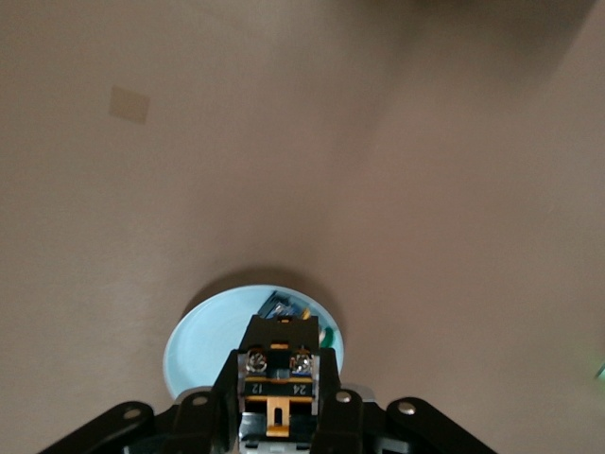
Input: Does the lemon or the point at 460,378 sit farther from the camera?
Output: Not in the image
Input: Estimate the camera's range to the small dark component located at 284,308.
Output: Roughly 363 mm
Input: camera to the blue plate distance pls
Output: Roughly 383 mm
